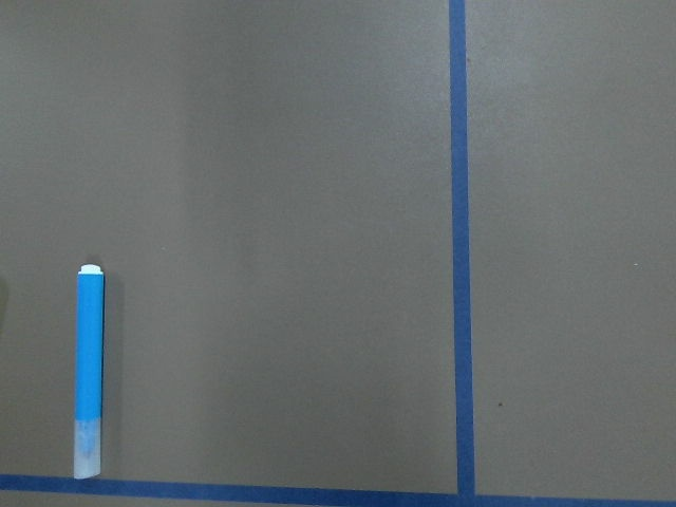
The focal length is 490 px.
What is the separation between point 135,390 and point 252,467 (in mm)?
92

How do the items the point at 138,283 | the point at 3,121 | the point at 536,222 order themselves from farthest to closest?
the point at 3,121 → the point at 138,283 → the point at 536,222

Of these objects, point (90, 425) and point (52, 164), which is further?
point (52, 164)

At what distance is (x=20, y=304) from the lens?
0.33 meters

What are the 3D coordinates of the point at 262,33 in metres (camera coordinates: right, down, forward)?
(-0.052, -0.150, 0.333)

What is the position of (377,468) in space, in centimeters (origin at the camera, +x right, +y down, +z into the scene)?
(2.4, 13.1, 29.5)

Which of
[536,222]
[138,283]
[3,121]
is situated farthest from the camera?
[3,121]

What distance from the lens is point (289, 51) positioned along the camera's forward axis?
32.9 cm

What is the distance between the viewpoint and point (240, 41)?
33.4cm

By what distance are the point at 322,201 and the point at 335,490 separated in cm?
18.0

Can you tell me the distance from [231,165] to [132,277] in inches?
3.94

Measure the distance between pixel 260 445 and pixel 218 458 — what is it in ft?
0.09

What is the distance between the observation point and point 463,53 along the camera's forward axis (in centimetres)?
31.5

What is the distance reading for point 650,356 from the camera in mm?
283

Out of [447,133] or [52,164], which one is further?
[52,164]

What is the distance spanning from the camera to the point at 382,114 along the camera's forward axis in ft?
1.04

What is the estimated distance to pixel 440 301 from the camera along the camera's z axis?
11.84 inches

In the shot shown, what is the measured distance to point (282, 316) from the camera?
312 mm

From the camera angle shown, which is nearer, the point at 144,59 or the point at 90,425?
the point at 90,425

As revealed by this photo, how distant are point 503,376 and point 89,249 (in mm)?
282

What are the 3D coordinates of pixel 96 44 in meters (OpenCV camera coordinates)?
(-0.173, -0.148, 0.348)

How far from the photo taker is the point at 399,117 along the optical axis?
316 mm

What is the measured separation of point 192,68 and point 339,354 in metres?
0.22
